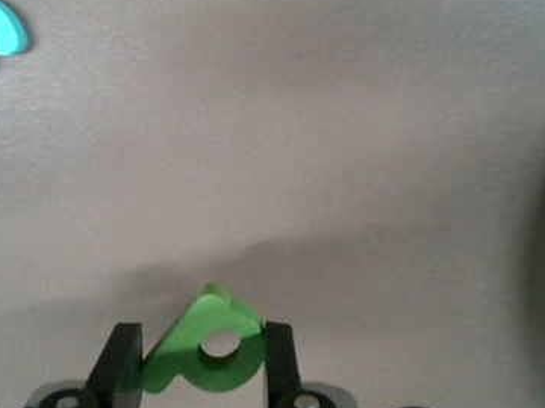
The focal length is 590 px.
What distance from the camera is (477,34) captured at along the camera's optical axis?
179 millimetres

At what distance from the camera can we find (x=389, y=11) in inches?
6.92

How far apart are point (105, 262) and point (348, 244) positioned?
3.12 inches

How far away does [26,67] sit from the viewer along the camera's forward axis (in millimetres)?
172

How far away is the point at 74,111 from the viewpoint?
17.7cm

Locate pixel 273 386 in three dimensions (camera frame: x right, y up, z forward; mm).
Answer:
(0, -39, 131)

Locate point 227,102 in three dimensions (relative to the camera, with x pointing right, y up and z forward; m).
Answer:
(-0.014, 0.032, 0.179)

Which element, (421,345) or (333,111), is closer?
(333,111)

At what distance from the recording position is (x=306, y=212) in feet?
0.624

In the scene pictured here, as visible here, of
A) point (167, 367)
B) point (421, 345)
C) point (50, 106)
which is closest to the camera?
point (167, 367)

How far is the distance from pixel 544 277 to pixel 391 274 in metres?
0.051

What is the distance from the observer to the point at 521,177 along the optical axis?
192 millimetres

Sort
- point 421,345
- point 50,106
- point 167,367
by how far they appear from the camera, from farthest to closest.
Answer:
point 421,345 → point 50,106 → point 167,367

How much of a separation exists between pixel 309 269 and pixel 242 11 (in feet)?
0.279

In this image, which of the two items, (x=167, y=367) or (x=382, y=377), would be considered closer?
(x=167, y=367)

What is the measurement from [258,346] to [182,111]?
74 mm

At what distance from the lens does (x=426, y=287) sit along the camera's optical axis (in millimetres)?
199

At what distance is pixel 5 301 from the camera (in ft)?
0.627

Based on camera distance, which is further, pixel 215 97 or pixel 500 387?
pixel 500 387

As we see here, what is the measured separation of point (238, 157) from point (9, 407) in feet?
0.383

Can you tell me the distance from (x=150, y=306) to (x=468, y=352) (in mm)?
108

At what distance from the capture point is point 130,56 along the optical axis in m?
0.174

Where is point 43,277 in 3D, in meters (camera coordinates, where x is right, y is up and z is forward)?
(-0.075, -0.024, 0.190)
